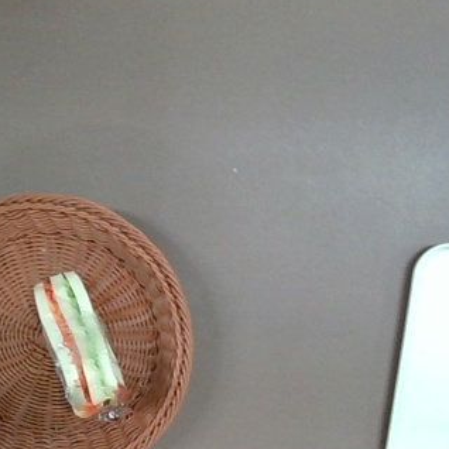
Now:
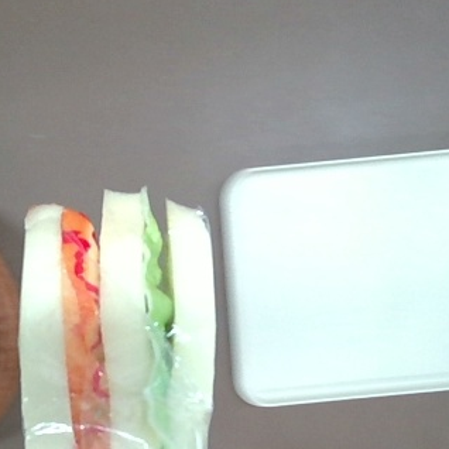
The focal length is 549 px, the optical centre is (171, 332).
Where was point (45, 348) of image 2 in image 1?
moved
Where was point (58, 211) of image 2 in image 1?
moved
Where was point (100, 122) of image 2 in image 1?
[304, 166]
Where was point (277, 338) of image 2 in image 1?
[433, 416]
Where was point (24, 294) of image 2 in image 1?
moved
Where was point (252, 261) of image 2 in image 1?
[426, 335]
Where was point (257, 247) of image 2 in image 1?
[435, 322]
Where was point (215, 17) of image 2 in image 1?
[445, 83]
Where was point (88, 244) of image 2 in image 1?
moved
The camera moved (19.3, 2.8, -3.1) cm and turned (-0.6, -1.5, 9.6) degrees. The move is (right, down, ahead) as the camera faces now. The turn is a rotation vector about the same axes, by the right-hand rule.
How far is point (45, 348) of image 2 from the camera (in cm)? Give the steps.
Match in image 1: it moved, so can't triangulate
Estimated depth ≈ 11.3 cm
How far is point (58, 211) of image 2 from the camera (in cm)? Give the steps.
Match in image 1: it moved, so can't triangulate
Estimated depth ≈ 12.4 cm
